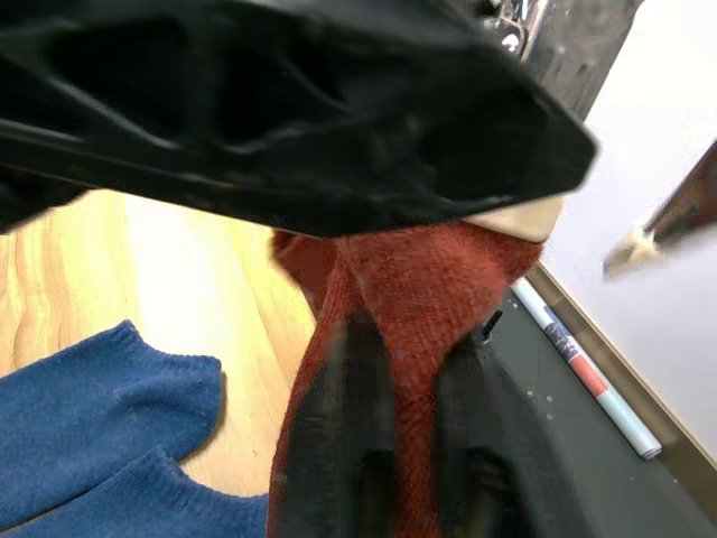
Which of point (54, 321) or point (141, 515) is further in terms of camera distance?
point (54, 321)

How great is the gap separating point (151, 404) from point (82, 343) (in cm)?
6.2

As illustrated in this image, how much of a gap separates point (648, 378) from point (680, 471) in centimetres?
18.7

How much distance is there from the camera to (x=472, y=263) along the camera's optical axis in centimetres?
7.0

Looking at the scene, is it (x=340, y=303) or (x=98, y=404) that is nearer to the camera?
(x=340, y=303)

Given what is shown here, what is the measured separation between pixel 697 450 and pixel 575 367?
0.26 m

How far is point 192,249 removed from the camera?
1.153ft

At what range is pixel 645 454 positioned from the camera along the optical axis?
35.75 inches

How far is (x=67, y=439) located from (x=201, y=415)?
7.0 centimetres

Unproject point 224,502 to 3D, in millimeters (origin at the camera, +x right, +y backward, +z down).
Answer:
(-66, -214, 116)

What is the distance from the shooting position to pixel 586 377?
1.00m

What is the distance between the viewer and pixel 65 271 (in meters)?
0.33

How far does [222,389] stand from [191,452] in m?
0.04

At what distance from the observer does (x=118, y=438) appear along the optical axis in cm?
23.7

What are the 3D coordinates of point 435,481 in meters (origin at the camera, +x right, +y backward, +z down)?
(0.011, -0.061, 0.030)

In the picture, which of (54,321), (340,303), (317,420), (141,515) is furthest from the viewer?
(54,321)

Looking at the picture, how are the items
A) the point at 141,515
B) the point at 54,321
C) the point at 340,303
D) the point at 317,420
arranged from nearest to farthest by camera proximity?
the point at 317,420 < the point at 340,303 < the point at 141,515 < the point at 54,321

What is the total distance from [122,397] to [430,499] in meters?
0.24

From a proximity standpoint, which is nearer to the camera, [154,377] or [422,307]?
[422,307]

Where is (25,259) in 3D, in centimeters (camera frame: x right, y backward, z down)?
(-25.3, -32.8, -0.4)

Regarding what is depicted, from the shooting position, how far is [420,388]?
6.4 centimetres

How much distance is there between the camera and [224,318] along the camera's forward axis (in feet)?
1.01

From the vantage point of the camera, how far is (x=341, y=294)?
0.281 ft
